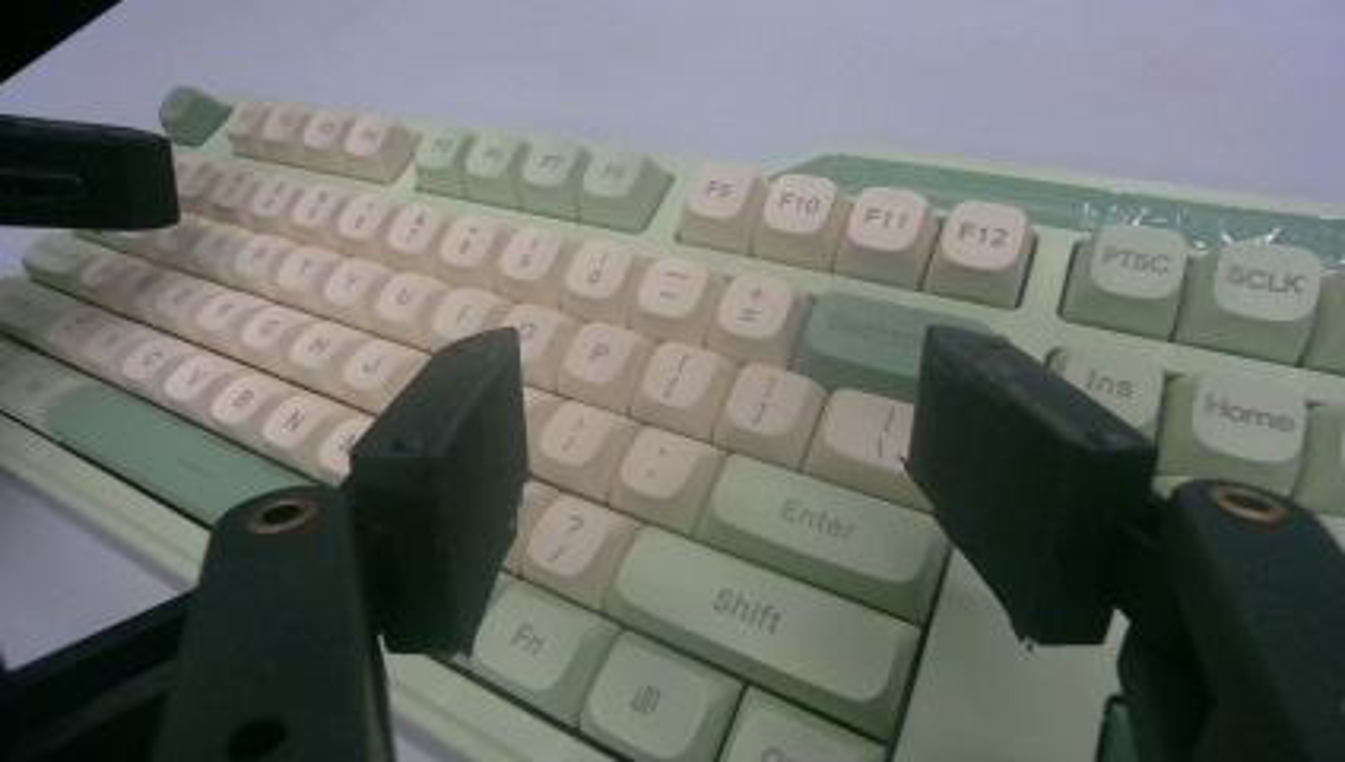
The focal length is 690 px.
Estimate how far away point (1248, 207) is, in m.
0.134
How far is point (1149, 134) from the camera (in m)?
0.193
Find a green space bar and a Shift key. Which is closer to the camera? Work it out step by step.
Green space bar: pixel (176, 458), depth: about 15.8 cm
Shift key: pixel (823, 652), depth: about 10.6 cm
Compare the depths: 10.6 < 15.8
Closer to the camera: Shift key
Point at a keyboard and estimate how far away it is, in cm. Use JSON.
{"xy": [743, 614], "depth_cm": 11.2}
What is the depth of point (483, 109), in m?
0.270
